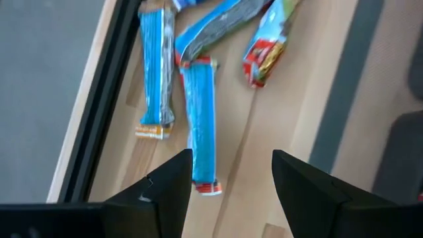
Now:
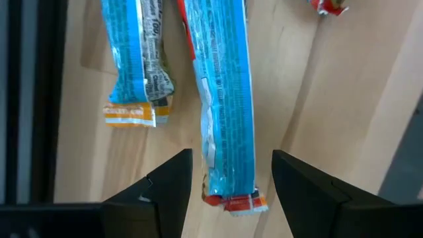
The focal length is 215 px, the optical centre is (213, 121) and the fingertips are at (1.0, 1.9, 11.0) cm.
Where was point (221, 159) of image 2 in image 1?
[196, 157]
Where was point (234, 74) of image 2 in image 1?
[205, 113]
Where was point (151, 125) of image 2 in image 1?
[159, 138]
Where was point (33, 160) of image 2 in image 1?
[90, 154]
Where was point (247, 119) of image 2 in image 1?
[212, 136]
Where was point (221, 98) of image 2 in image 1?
[197, 124]
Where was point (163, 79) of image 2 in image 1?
[169, 113]
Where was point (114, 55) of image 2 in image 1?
[146, 100]
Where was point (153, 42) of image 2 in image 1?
[166, 95]
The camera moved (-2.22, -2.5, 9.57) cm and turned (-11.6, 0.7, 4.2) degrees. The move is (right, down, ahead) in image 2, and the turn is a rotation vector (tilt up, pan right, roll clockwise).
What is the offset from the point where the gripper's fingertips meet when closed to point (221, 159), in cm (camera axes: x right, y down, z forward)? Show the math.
Same point in image 1: (196, 157)
Lens distortion: small
Without the rotation = (196, 157) rotated by (11.6, -0.7, -4.2) degrees = (195, 114)
Parallax in y = 114 - 159 = -45 px
Pixels from centre = 114 - 121 = -7 px
Depth = (focal length × move down - pixels from centre × move ahead) / parallax = (215 × (-2.5) - (-7) × 9.57) / (-45) = (-537.5 - (-66.99)) / (-45) = -470.51 / (-45) = 10.5 cm
Right of the camera = (x - centre x) × depth / focal length = (221 - 213) × 10.5 / 215 = 0.4 cm
Down from the camera = (y - centre y) × depth / focal length = (159 - 121) × 10.5 / 215 = 1.9 cm
From the fingertips = (right, down, depth) - fingertips = (0.4, 1.9, 10.5) - (1.0, 1.9, 11.0) = (-0.6, 0.0, -0.5) cm
If I closed now, would that point be between the fingertips? yes
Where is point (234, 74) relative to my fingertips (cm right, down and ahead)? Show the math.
Same point in image 1: (205, 113)
Lens distortion: small
Without the rotation = (205, 113) rotated by (11.6, -0.7, -4.2) degrees = (200, 69)
Parallax in x = 200 - 234 = -34 px
Pixels from centre = 200 - 213 = -13 px
Depth = (focal length × move right - pixels from centre × move ahead) / parallax = (215 × (-2.22) - (-13) × 9.57) / (-34) = (-477.3 - (-124.41)) / (-34) = -352.89 / (-34) = 10.4 cm
Right of the camera = (x - centre x) × depth / focal length = (234 - 213) × 10.4 / 215 = 1.0 cm
Down from the camera = (y - centre y) × depth / focal length = (74 - 121) × 10.4 / 215 = -2.3 cm
From the fingertips = (right, down, depth) - fingertips = (1.0, -2.3, 10.4) - (1.0, 1.9, 11.0) = (0.0, -4.2, -0.6) cm
If I closed now, would that point be between the fingertips? no
